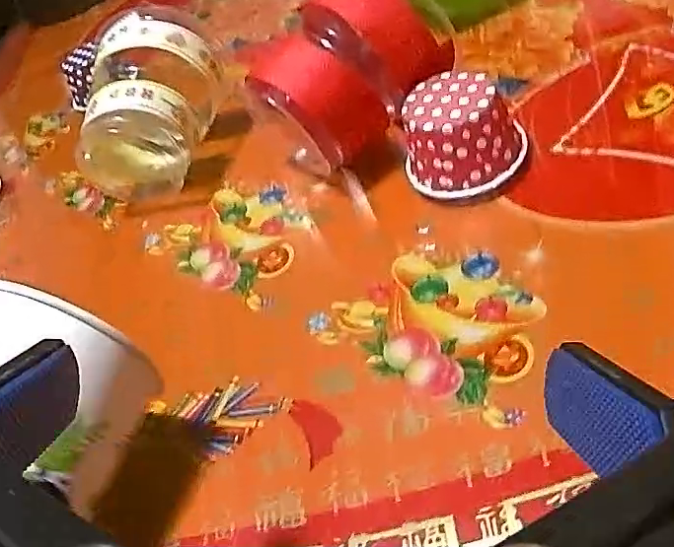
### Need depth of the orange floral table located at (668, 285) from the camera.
Approximately 21.4 centimeters.

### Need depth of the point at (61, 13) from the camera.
Approximately 61.5 centimeters.

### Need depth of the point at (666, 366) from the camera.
Approximately 19.7 centimeters.

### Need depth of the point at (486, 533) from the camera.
Approximately 18.6 centimeters.

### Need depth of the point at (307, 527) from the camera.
Approximately 20.5 centimeters.

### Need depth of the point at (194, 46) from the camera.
Approximately 32.1 centimeters.

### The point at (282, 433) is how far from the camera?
Approximately 23.2 centimeters.

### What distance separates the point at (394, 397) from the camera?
Approximately 22.6 centimeters.

